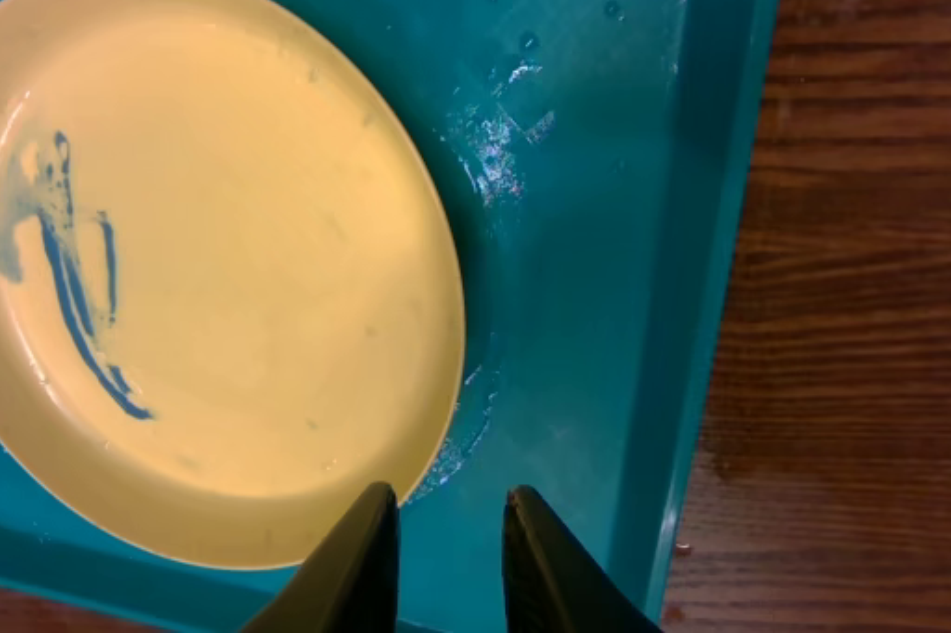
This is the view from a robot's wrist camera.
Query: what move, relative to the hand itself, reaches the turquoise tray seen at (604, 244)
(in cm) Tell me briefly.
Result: I'd say 4.2 centimetres to the right, 1.6 centimetres up and 8.5 centimetres forward.
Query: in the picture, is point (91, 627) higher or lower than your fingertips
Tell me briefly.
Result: In the picture, point (91, 627) appears lower than the fingertips.
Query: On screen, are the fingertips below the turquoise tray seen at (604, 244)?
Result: Yes.
